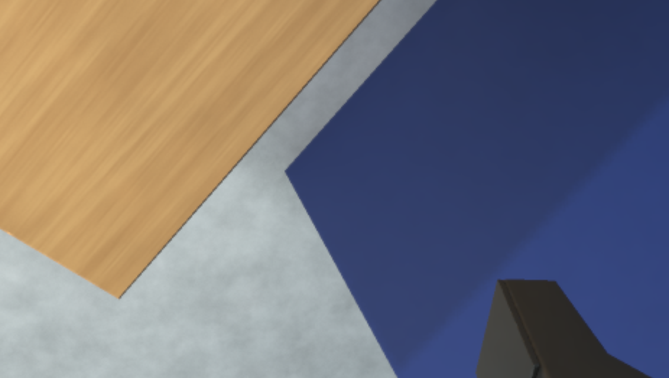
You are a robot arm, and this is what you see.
- depth gap pixel (432, 310) vs pixel (210, 178): 33.7 cm
- distance camera to pixel (135, 35): 37.1 cm
- viewer distance to pixel (580, 15): 83.4 cm
- far object pixel (25, 329) vs pixel (650, 93): Pixel (25, 329)
- pixel (25, 329) to pixel (135, 35) straight line: 86.7 cm
- pixel (370, 155) depth from viewpoint: 97.8 cm
